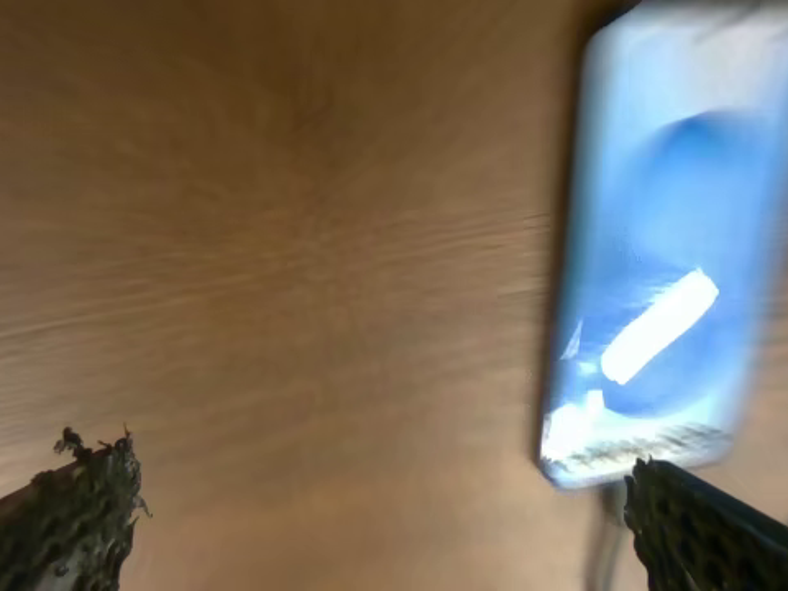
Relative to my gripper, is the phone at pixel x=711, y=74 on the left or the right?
right
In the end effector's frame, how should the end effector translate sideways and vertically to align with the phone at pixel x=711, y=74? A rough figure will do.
9 centimetres to the right, 6 centimetres up
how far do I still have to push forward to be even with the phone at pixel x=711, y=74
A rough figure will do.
9 centimetres
